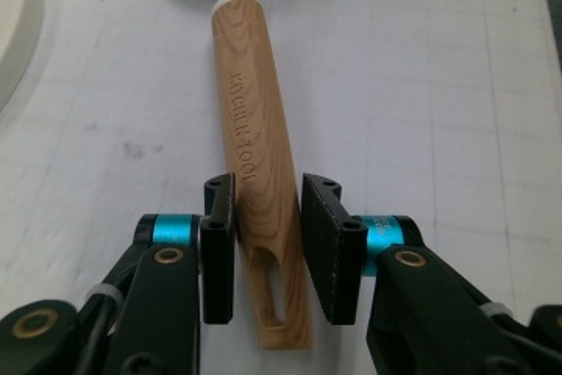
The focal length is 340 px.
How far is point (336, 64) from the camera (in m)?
0.141
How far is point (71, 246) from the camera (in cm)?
12.0
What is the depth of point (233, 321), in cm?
10.9
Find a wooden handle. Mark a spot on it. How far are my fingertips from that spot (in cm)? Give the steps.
Where the fingertips would meet: pixel (266, 210), depth ≈ 11.4 cm
Wooden handle: pixel (256, 144), depth ≈ 9.5 cm
Ahead = object depth − fingertip depth = 9.5 − 11.4 = -1.9 cm
Right of the fingertips ≈ -0.4 cm
Down from the fingertips ≈ -2.0 cm
Straight-line distance = √(ahead² + right² + down²) = √((-1.9)² + (-0.4)² + (-2.0)²) = 2.8 cm
